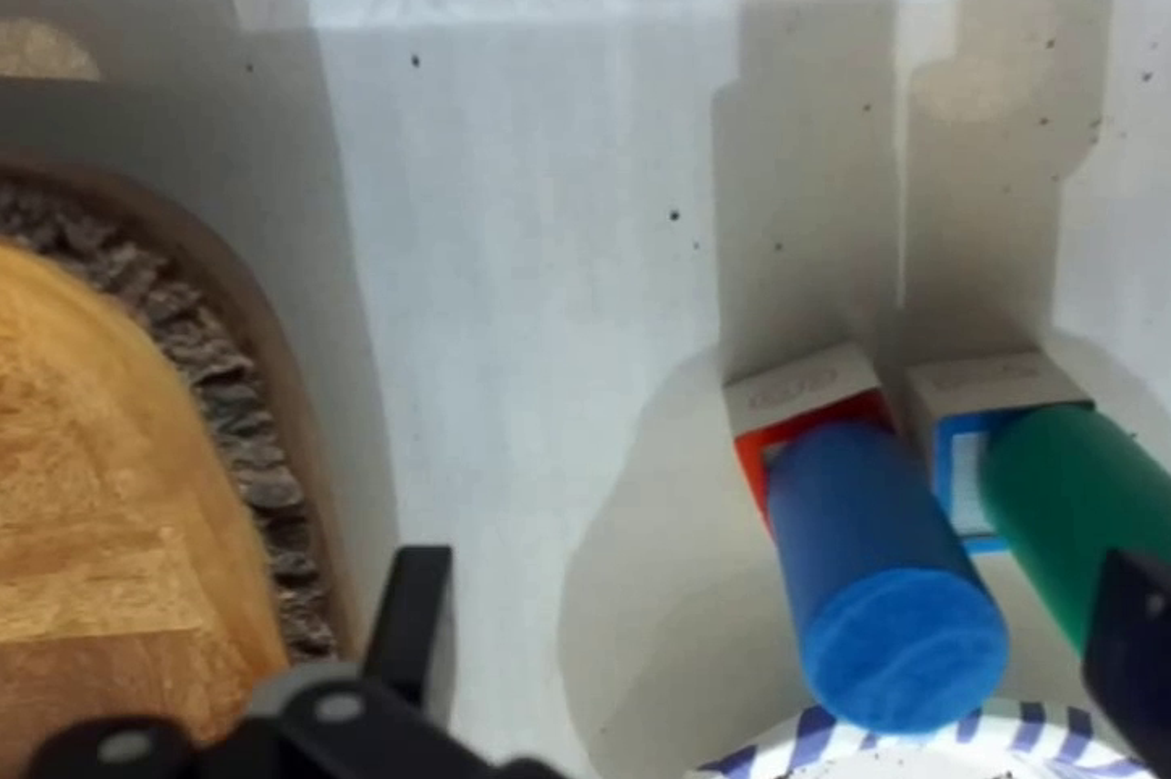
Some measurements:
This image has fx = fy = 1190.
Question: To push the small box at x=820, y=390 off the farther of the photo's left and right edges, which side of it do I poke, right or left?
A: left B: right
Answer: B: right

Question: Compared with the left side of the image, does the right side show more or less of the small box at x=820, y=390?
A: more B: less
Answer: A: more

